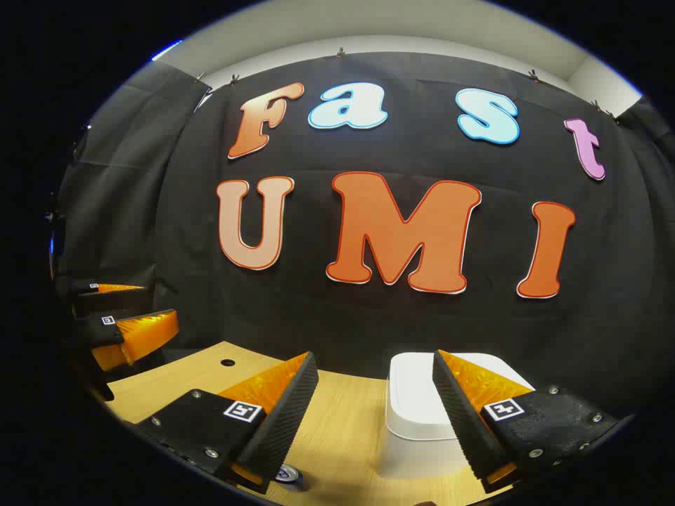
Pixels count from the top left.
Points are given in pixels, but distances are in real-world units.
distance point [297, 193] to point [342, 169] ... 14cm
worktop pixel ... [342, 422]
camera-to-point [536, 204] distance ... 40cm
